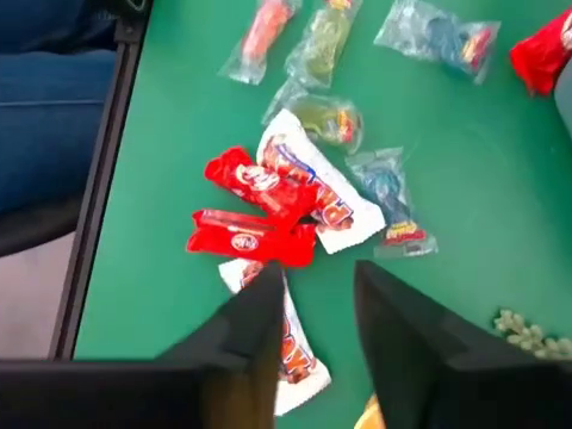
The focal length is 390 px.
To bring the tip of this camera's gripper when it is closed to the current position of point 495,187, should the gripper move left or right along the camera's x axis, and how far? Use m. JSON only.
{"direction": "right", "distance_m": 0.121}

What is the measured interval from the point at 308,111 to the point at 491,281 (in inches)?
6.37

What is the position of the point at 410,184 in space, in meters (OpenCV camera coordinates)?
(0.082, -0.020, 0.254)

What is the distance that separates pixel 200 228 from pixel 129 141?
10.2 centimetres

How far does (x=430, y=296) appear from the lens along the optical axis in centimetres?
24.4

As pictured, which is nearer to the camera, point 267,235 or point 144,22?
point 267,235

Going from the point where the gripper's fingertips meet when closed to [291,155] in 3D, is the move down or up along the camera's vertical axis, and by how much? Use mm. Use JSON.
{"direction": "up", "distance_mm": 56}

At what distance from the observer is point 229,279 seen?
26.4 centimetres

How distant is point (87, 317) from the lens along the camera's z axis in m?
0.30

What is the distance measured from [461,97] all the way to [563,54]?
58mm

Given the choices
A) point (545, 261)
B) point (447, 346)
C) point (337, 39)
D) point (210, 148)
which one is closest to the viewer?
point (447, 346)

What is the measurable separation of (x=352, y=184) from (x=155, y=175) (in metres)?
0.15

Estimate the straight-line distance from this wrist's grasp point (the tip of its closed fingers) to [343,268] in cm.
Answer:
15.2

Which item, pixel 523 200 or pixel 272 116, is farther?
pixel 272 116

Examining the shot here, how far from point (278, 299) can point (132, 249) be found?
0.24 m

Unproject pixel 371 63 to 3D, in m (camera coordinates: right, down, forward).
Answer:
(0.059, -0.105, 0.267)

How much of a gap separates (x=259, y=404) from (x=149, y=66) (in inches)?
12.24

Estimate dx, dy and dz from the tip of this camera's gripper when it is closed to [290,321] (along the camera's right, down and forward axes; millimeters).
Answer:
(-8, 51, 140)

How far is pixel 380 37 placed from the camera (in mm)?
266

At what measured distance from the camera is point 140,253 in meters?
0.29

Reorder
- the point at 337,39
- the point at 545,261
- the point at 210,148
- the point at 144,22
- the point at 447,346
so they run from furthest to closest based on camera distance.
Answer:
the point at 144,22
the point at 210,148
the point at 337,39
the point at 545,261
the point at 447,346

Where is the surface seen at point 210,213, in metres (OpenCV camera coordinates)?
(-0.052, 0.000, 0.265)

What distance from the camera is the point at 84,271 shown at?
302mm

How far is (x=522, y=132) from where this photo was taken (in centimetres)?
24.2

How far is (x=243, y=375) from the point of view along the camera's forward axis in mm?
48

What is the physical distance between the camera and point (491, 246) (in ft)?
0.78

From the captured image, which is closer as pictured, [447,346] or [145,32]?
[447,346]
